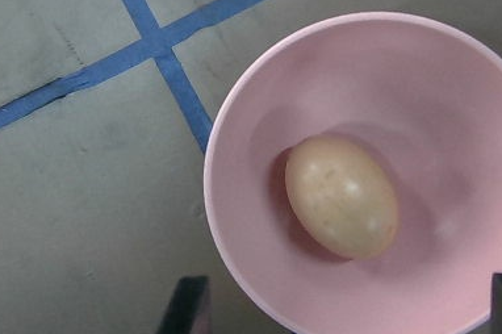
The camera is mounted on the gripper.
How far does the arm still need to advance before the fingertips are even with the egg at (342, 196)? Tell me briefly. -> About 86 mm.
Along the hand's up/down axis, how far is the egg at (342, 196) from the gripper's pointing line? Tell me briefly. -> A correction of 3 mm up.
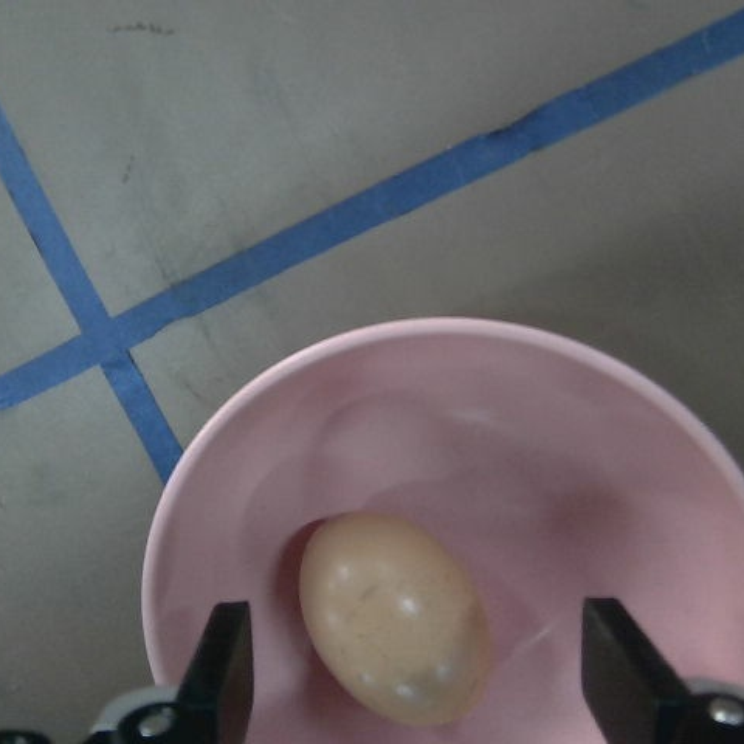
How far does the arm still need to advance before the fingertips are even with the egg at (392, 611)? Tell me briefly. -> About 10 mm.
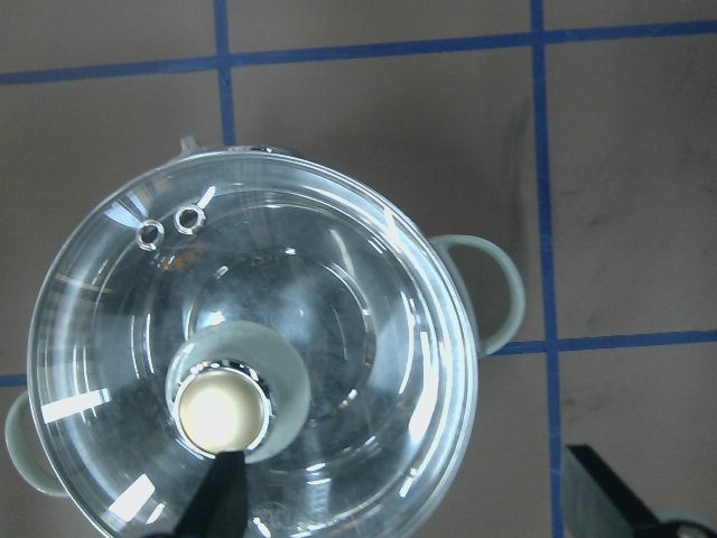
How far does the arm still need to advance before the fingertips are even with the lid at (248, 288)? Tell me briefly. -> About 187 mm.
